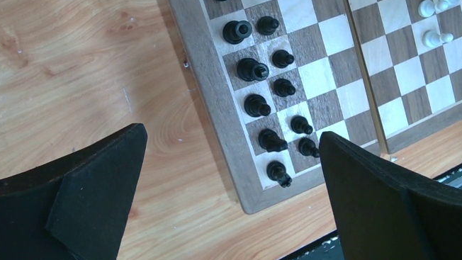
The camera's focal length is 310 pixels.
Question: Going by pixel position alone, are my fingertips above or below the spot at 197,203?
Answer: above

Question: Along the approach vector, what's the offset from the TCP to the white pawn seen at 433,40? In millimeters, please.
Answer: 144

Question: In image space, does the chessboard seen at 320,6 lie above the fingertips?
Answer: yes

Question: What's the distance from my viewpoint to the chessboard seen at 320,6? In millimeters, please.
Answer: 264

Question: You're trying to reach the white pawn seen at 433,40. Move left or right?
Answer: right

